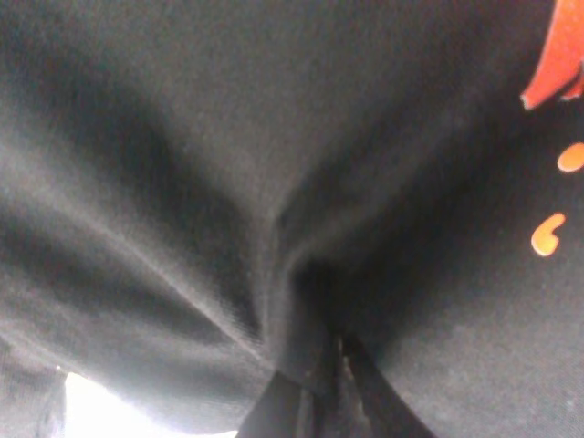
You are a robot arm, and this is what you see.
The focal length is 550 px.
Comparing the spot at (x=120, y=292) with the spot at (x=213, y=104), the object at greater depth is the spot at (x=120, y=292).
